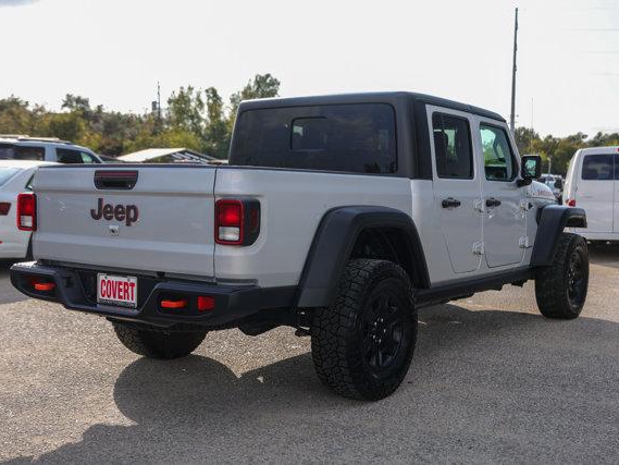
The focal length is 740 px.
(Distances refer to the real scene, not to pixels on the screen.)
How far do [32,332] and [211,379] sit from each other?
6.84ft

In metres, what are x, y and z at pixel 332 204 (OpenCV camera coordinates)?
(0.13, -0.16, 4.18)

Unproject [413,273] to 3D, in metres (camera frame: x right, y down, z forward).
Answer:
(0.70, 0.28, 4.92)

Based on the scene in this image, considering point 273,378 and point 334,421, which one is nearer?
point 334,421

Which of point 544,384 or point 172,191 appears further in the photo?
point 544,384

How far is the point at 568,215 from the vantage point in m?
6.92

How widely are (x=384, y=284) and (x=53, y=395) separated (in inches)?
84.2

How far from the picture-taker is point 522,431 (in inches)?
156

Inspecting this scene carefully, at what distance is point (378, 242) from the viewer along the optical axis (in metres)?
4.82

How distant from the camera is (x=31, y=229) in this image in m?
4.68

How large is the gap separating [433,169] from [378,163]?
39 centimetres

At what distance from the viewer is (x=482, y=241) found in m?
5.71

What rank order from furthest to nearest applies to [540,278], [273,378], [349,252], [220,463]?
[540,278] → [273,378] → [349,252] → [220,463]

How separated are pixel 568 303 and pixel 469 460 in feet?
12.4

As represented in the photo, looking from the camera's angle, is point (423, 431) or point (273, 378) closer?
point (423, 431)

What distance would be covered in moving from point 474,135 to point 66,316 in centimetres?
400

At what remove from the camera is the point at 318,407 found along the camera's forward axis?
4359 millimetres

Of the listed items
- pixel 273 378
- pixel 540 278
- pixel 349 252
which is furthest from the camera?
pixel 540 278

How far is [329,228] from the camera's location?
4.08 meters

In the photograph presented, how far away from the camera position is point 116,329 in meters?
5.13

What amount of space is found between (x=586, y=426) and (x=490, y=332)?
248 centimetres

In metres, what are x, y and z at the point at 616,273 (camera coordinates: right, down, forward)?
(4.42, 0.60, 10.59)

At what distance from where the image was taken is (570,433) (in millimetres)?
3935
